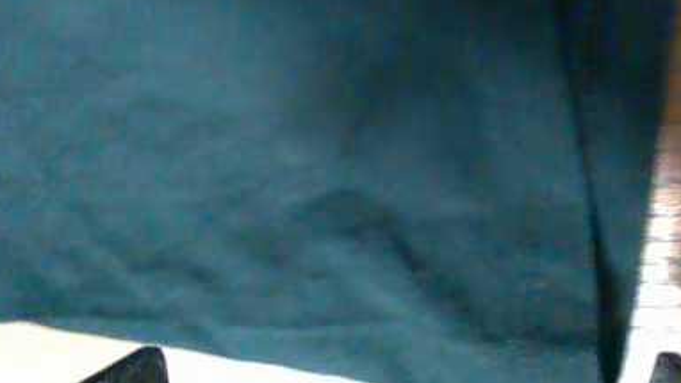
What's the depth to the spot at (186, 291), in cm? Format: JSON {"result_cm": 16.2}
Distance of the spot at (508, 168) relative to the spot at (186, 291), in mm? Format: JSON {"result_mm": 96}
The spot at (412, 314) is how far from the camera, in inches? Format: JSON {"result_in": 5.1}
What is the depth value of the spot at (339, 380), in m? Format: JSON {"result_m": 0.151}
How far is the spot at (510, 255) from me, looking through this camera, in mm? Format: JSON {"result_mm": 118}
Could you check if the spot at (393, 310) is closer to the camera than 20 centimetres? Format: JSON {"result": true}
